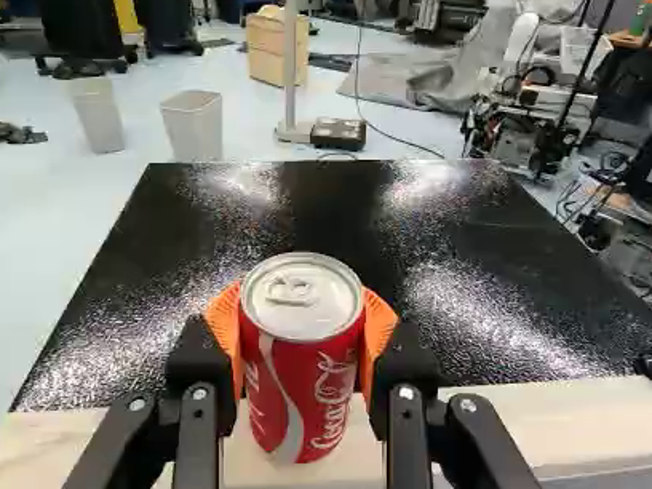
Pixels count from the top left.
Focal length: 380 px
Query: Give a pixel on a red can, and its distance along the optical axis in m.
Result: <301, 373>, 0.16m
